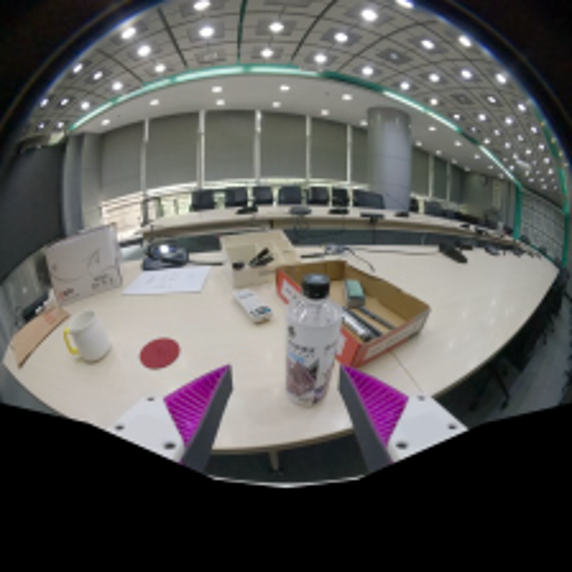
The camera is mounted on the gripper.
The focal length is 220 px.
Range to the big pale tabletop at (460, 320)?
About 1.5 feet
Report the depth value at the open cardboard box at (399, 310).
About 1.7 feet
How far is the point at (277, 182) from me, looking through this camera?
About 17.3 feet
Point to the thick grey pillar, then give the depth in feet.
(391, 159), 12.1 feet
